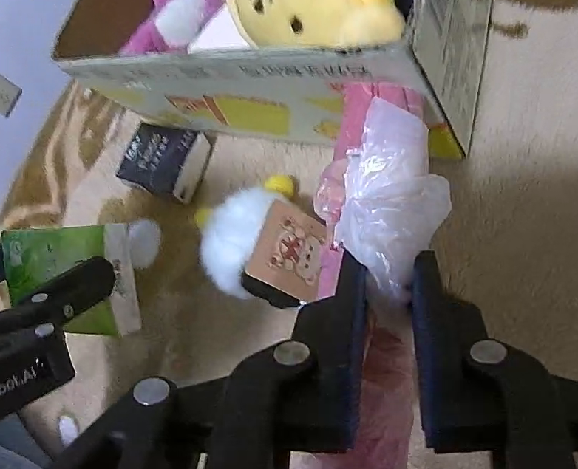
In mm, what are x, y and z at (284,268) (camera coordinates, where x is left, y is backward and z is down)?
(2, -212, 16)

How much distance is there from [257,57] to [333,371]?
11.8 cm

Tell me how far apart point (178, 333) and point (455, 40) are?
224mm

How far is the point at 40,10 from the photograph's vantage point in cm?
93.9

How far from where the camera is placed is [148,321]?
0.286 m

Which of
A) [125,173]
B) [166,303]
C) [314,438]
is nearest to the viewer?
[314,438]

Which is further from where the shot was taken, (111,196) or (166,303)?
(111,196)

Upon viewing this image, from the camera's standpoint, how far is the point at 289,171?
0.269 m

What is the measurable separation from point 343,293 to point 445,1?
0.115 metres

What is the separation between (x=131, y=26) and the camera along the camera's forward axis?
29.4cm

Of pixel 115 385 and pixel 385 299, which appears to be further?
pixel 115 385

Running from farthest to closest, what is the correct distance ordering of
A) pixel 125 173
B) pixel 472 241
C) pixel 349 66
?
pixel 125 173
pixel 472 241
pixel 349 66

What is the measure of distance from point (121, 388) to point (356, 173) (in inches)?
9.55

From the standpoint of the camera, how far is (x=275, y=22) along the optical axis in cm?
16.7

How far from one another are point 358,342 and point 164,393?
0.039 m

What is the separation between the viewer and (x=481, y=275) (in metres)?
0.198

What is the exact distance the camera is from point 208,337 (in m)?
0.263

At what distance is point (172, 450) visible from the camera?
0.071m

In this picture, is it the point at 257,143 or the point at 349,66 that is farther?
the point at 257,143

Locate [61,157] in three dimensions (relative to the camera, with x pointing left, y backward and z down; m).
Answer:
(0.237, -0.425, -0.066)

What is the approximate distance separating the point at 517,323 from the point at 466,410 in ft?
0.449

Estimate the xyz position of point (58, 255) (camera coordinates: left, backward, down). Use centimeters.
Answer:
(11.3, -20.2, 1.5)

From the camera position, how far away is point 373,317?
0.373 ft
